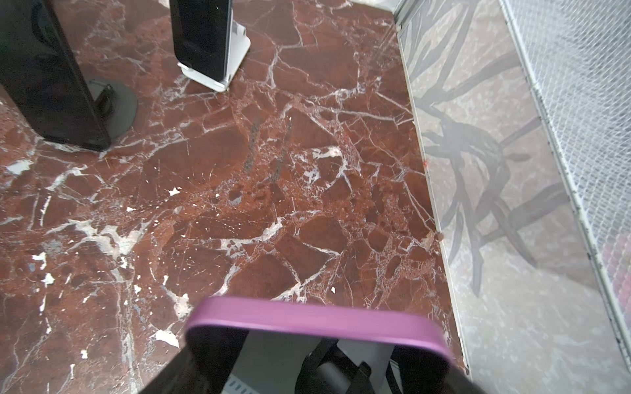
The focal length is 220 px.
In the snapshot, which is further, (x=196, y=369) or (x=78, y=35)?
(x=78, y=35)

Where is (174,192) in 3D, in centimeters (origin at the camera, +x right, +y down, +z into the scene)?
(-17.0, -0.7, 28.5)

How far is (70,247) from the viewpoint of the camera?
0.243 meters

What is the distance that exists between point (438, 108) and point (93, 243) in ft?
1.918

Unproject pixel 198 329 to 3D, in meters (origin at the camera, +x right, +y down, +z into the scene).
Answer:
(-0.029, 0.033, 0.059)

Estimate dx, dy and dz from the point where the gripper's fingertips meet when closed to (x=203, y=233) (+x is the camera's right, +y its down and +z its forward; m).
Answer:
(-0.130, -0.009, 0.188)

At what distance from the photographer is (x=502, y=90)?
13.33 inches

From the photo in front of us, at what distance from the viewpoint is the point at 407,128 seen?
1.382ft

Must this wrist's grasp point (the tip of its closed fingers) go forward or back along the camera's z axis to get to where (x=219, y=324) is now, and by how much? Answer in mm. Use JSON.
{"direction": "back", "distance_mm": 39}

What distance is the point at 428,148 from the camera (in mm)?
427

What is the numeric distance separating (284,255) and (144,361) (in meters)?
0.180

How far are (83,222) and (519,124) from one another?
57.6cm

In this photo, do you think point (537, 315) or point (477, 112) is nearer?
point (537, 315)

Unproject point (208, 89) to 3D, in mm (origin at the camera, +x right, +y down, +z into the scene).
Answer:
(-148, -153, 332)

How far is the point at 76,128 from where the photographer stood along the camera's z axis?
242 mm

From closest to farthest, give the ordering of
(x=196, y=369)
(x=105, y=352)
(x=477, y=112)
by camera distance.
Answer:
(x=196, y=369), (x=105, y=352), (x=477, y=112)

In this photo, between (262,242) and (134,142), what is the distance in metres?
0.204

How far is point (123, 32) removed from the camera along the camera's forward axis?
318 mm

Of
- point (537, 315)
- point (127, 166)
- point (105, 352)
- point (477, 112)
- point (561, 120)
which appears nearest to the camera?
point (561, 120)

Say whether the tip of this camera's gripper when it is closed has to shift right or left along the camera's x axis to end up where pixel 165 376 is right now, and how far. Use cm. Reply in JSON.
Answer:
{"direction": "left", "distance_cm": 3.9}

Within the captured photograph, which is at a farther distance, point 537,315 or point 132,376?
point 537,315

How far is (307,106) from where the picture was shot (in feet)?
1.220

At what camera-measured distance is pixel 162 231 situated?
270mm

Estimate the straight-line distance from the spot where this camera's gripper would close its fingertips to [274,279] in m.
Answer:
0.208

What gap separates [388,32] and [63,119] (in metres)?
0.554

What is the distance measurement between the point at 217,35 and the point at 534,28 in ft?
1.146

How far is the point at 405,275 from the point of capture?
1.132ft
